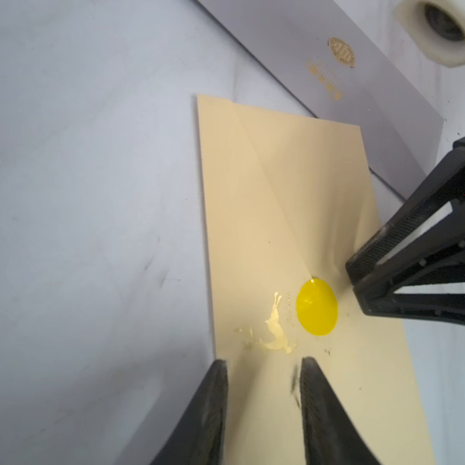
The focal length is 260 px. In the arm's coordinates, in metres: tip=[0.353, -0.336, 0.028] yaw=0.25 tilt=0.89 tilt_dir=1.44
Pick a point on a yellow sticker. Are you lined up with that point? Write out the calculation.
Yellow sticker: pixel (316, 307)
Spot straight below the gripper: (249, 367)
Offset right in the picture ≈ 0.036 m
Offset up in the picture ≈ 0.023 m
Picture right, in the arm's axes = (cos(yaw), sin(yaw)) = (cos(0.25), sin(0.25)) = (0.969, 0.247)
Picture up, in the arm's axes = (-sin(yaw), cos(yaw)) = (-0.247, 0.969)
Move = offset right × picture right + offset up × picture up = 0.036 × (0.969, 0.247) + 0.023 × (-0.247, 0.969) = (0.029, 0.031) m
Goal = tip + move = (0.353, -0.336) + (0.029, 0.031) = (0.382, -0.305) m
Length of the move = √(0.029² + 0.031²) = 0.042 m
Lined up (within 0.02 m)? 0.042 ≥ 0.02, so no
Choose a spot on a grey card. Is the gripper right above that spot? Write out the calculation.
Grey card: pixel (300, 59)
Spot straight below the gripper: (249, 367)
Offset right in the picture ≈ 0.033 m
Offset up in the picture ≈ 0.172 m
Picture right, in the arm's axes = (cos(yaw), sin(yaw)) = (cos(0.25), sin(0.25)) = (0.969, 0.247)
Picture up, in the arm's axes = (-sin(yaw), cos(yaw)) = (-0.247, 0.969)
Move = offset right × picture right + offset up × picture up = 0.033 × (0.969, 0.247) + 0.172 × (-0.247, 0.969) = (-0.011, 0.175) m
Goal = tip + move = (0.353, -0.336) + (-0.011, 0.175) = (0.342, -0.161) m
Length of the move = √((-0.011)² + 0.175²) = 0.175 m
Lined up (within 0.02 m)? 0.175 ≥ 0.02, so no
